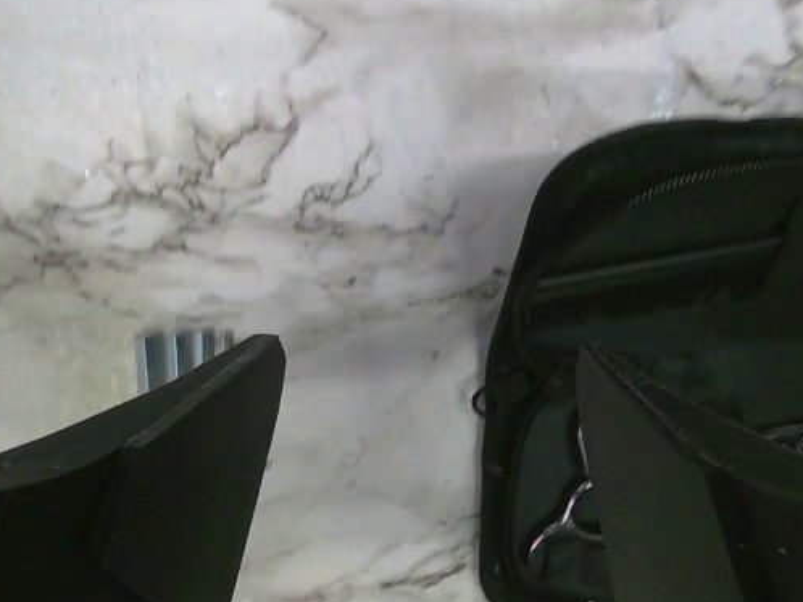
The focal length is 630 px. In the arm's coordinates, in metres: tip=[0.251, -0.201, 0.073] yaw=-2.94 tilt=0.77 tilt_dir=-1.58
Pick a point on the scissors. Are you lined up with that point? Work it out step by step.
Scissors: at (566, 523)
Going straight down, the gripper lands at: (396, 317)
Offset right in the image ≈ 0.058 m
Offset up in the image ≈ -0.075 m
Image right, in the arm's axes = (cos(yaw), sin(yaw)) = (cos(-2.94), sin(-2.94)) = (-0.980, -0.200)
Image up, in the arm's axes = (-sin(yaw), cos(yaw)) = (0.200, -0.980)
Move = offset right * image right + offset up * image up = 0.058 * (-0.980, -0.200) + (-0.075) * (0.200, -0.980) = (-0.072, 0.062) m
Target = tip + move = (0.251, -0.201) + (-0.072, 0.062) = (0.179, -0.139) m
Length of the move = sqrt((-0.072)^2 + 0.062^2) = 0.095 m
Lined up (within 0.02 m)? 0.095 >= 0.02, so no
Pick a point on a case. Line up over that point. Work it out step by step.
Case: at (763, 268)
Going straight down, the gripper lands at: (396, 317)
Offset right in the image ≈ 0.118 m
Offset up in the image ≈ 0.015 m
Image right, in the arm's axes = (cos(yaw), sin(yaw)) = (cos(-2.94), sin(-2.94)) = (-0.980, -0.200)
Image up, in the arm's axes = (-sin(yaw), cos(yaw)) = (0.200, -0.980)
Move = offset right * image right + offset up * image up = 0.118 * (-0.980, -0.200) + 0.015 * (0.200, -0.980) = (-0.113, -0.038) m
Target = tip + move = (0.251, -0.201) + (-0.113, -0.038) = (0.138, -0.239) m
Length of the move = sqrt((-0.113)^2 + (-0.038)^2) = 0.119 m
Lined up to begin with (within 0.02 m)? 0.119 >= 0.02, so no
